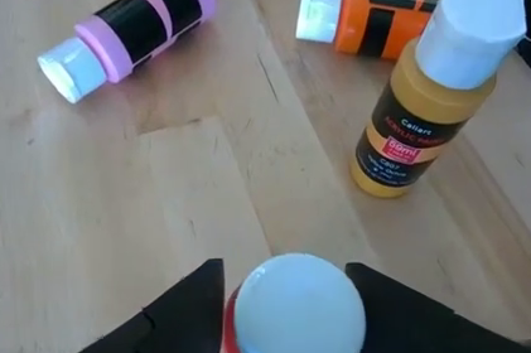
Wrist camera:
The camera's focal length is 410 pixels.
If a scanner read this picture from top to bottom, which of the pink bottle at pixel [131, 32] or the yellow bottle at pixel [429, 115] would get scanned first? the pink bottle
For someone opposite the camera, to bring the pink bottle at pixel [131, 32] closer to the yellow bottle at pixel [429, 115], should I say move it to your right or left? left
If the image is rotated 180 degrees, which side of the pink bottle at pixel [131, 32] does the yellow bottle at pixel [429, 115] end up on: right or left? left
